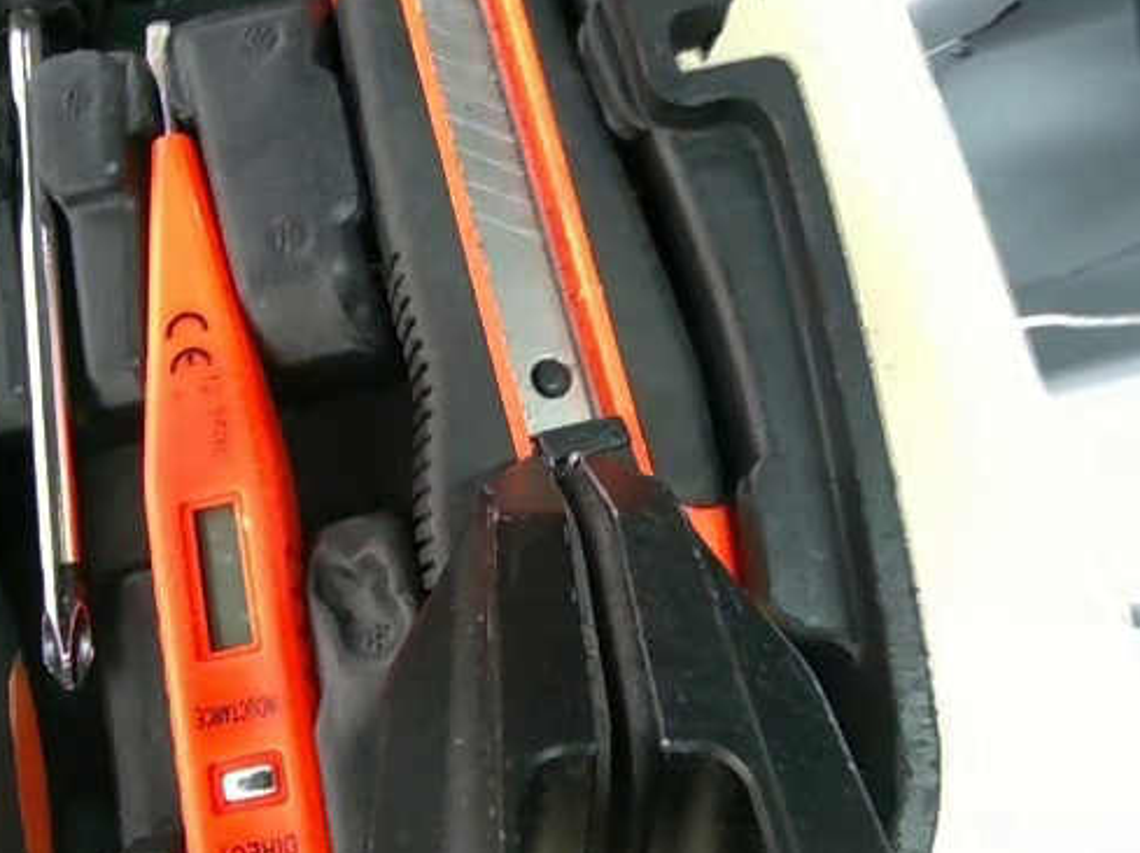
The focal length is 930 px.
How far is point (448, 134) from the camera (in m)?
0.115
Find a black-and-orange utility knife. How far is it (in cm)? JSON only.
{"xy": [500, 206], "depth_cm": 11.6}
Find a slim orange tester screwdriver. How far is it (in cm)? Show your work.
Location: (210, 555)
Edge pixels: (148, 504), (289, 487)
Size in pixels = sqrt((289 - 148)^2 + (504 - 487)^2) = 142 px
True size ≈ 1.7 cm
Distance from the camera = focal length * true size / size in pixels = 930 * 1.7 / 142 = 11.1 cm
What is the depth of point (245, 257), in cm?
11.5
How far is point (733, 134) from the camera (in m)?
0.111
